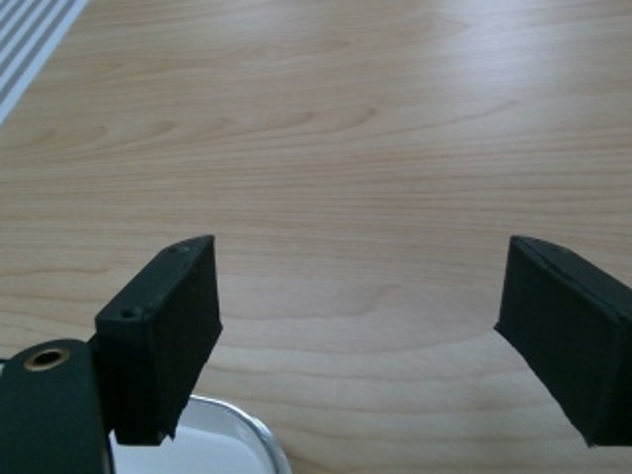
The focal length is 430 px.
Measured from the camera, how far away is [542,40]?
0.215 metres

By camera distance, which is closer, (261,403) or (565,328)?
(565,328)

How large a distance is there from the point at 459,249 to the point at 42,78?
1.068 feet

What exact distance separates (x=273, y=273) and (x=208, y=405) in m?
0.061

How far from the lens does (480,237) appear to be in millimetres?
167

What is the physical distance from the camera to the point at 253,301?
177mm

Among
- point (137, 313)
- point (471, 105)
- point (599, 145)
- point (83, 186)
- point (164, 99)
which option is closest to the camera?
point (137, 313)

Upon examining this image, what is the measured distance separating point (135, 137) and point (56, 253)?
0.080m

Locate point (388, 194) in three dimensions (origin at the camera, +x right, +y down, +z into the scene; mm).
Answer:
(32, -19, 188)

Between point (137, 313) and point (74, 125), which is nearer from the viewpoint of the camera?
point (137, 313)

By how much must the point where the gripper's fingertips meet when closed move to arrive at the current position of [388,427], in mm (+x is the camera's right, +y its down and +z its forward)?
(13, 54, 28)

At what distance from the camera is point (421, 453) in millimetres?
134

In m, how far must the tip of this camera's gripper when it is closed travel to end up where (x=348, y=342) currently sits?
0.055

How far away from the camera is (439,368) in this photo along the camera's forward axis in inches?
5.74

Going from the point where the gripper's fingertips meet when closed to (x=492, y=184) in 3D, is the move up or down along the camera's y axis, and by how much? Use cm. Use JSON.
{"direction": "up", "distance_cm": 3.0}

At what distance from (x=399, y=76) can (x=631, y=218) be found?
128 millimetres

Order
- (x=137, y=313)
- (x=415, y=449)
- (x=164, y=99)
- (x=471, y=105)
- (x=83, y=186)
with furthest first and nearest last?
(x=164, y=99), (x=83, y=186), (x=471, y=105), (x=415, y=449), (x=137, y=313)

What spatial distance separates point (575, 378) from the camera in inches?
2.94

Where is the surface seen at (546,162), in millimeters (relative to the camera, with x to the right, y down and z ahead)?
(96, -31, 177)

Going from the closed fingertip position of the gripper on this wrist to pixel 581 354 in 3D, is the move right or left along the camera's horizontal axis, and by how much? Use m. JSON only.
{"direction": "right", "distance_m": 0.035}

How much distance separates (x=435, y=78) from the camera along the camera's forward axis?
0.717ft

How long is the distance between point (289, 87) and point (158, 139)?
0.080m

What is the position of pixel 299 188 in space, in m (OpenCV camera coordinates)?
(-0.008, -0.023, 0.202)

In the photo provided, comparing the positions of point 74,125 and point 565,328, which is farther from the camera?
point 74,125

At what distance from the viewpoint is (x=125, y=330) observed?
0.067 metres

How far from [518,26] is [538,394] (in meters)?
0.189

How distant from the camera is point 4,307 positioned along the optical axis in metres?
0.211
